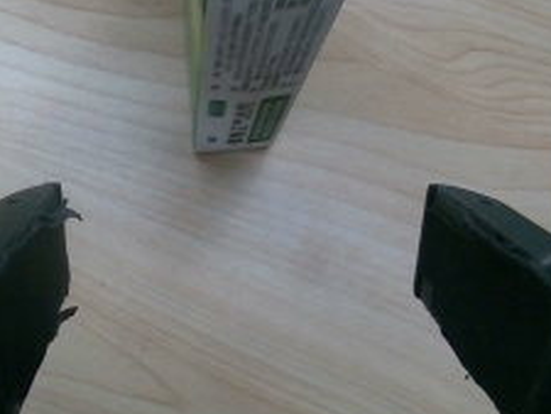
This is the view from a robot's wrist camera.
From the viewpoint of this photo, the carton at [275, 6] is 10.2 cm away.
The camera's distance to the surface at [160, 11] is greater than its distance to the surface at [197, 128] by 3.0 cm.
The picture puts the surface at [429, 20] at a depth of 21.2 cm.
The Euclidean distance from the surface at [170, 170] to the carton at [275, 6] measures 8.7 cm.
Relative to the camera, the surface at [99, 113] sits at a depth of 17.6 cm.
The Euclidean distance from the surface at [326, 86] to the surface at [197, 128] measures 5.9 cm.
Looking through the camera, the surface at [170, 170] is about 17.7 cm away.
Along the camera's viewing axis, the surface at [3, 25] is 17.6 cm out.
